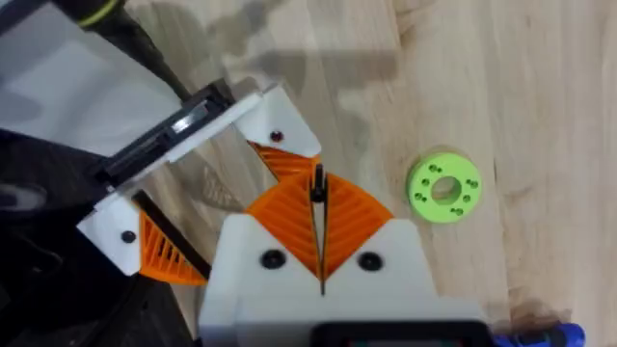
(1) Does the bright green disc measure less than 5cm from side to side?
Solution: No
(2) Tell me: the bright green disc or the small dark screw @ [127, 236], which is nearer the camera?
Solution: The small dark screw
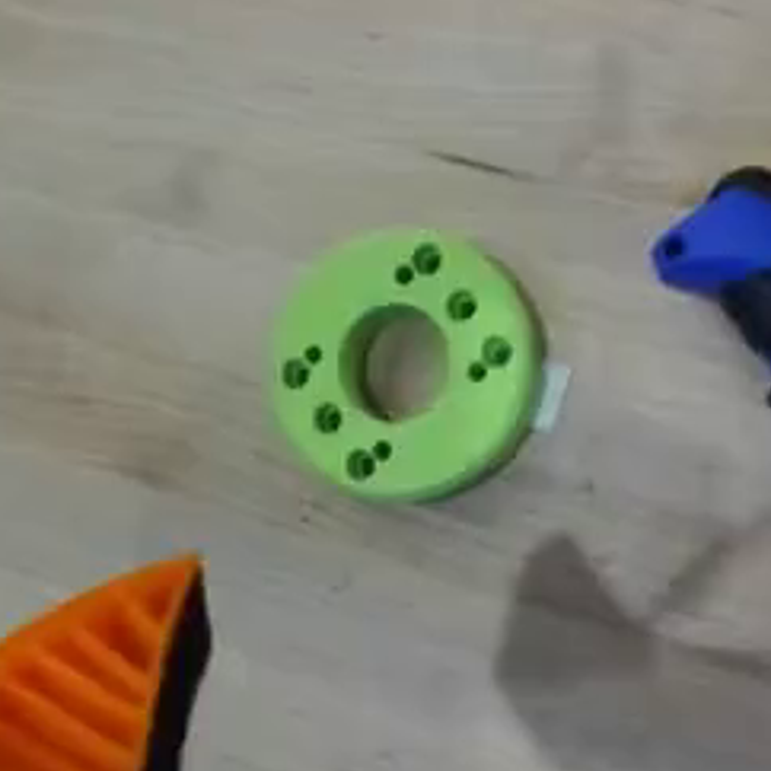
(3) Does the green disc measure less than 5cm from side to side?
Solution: No
